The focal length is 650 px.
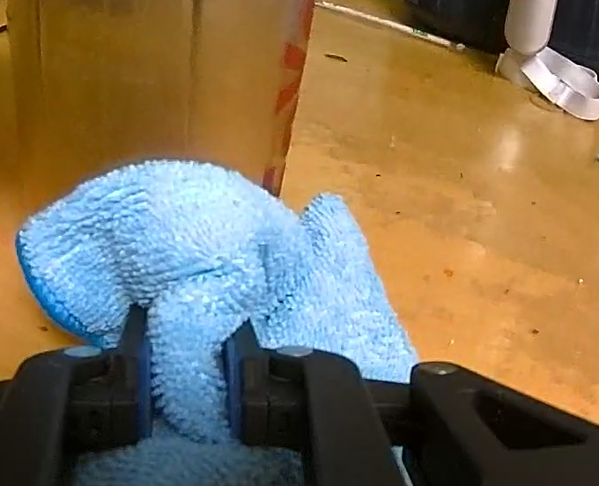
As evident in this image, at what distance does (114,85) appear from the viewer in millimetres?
149

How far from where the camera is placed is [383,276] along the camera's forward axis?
243mm

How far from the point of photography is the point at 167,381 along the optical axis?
115 millimetres

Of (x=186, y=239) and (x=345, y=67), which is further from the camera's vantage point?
(x=345, y=67)

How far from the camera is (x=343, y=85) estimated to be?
408 millimetres

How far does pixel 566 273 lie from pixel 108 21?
0.688 ft

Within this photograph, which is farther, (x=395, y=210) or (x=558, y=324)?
(x=395, y=210)

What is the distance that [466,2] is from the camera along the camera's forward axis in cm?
50.8

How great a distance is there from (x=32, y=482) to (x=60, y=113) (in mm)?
118

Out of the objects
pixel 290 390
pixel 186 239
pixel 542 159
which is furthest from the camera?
pixel 542 159

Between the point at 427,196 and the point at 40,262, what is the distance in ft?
0.672

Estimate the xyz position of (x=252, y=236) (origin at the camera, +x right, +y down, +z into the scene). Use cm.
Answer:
(-1.0, -0.1, 13.7)

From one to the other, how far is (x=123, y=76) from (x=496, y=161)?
24.7cm

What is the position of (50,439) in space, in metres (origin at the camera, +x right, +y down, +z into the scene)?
(-0.028, 0.023, 0.070)

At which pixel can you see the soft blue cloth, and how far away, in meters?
(186, 259), 0.127 meters

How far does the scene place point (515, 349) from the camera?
21.8 centimetres

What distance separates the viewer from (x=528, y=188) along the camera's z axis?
322mm

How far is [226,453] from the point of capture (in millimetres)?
111
